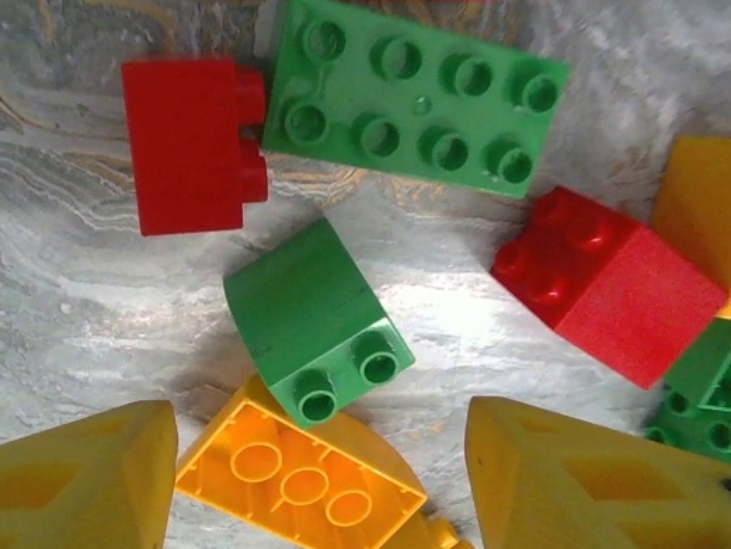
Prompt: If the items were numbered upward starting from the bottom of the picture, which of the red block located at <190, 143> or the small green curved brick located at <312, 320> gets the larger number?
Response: the red block

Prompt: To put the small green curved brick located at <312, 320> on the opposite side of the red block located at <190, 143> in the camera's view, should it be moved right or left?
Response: left

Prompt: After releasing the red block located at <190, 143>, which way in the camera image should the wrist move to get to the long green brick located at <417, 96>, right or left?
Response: right

